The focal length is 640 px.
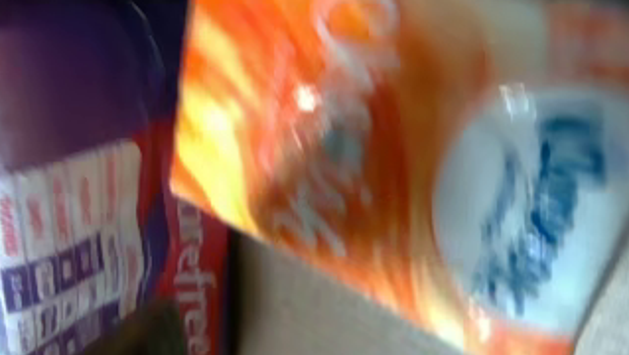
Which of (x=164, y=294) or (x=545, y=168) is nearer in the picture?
(x=545, y=168)

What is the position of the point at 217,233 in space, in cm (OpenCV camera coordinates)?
(-2.1, 1.2, 15.0)

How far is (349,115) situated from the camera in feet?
0.29

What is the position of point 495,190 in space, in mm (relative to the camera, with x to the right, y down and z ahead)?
(23, 2, 81)

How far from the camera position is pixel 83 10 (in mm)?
106

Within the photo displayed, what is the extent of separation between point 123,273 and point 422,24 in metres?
0.08

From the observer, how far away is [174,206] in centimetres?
13.4

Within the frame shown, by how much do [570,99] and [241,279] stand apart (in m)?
0.11

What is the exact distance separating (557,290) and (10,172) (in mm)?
82

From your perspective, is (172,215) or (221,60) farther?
(172,215)

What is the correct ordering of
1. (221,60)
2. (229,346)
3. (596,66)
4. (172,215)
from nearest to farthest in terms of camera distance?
(596,66), (221,60), (172,215), (229,346)

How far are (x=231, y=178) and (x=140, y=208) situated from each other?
0.03 metres

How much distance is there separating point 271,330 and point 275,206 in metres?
0.07

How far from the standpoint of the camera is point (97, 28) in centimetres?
10.8

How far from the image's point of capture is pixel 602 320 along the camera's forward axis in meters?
0.11

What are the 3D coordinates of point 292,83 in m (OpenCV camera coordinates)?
(-0.003, -0.014, 0.093)

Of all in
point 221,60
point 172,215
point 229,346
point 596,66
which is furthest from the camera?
point 229,346

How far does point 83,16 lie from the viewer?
0.11m

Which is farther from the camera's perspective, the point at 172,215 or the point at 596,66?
the point at 172,215

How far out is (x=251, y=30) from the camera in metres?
0.09

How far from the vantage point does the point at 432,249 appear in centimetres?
9.0

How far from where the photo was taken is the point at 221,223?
0.15 metres

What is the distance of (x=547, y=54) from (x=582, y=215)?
0.067ft
